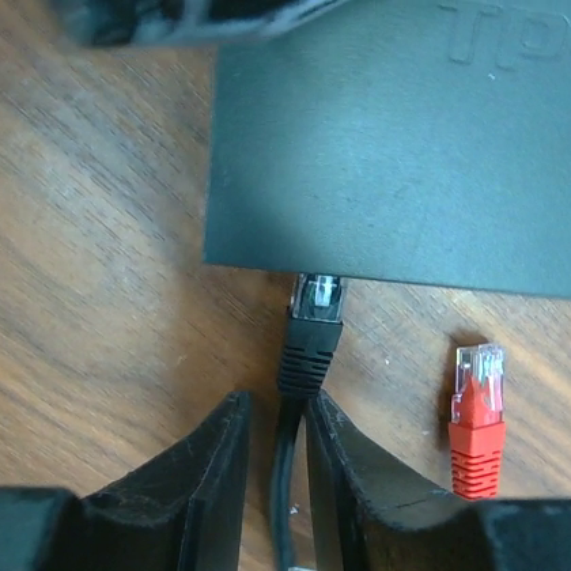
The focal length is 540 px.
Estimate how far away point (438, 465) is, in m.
0.16
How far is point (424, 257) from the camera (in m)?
0.11
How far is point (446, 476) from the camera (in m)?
0.16
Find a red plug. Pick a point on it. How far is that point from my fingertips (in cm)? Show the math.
Where the fingertips would meet: pixel (272, 399), depth ≈ 14.9 cm
Red plug: pixel (476, 428), depth ≈ 14.1 cm
Ahead = object depth − fingertip depth = 14.1 − 14.9 = -0.8 cm
Right of the fingertips ≈ 5.4 cm
Down from the fingertips ≈ 0.7 cm
Straight-line distance = √(ahead² + right² + down²) = √((-0.8)² + 5.4² + 0.7²) = 5.5 cm
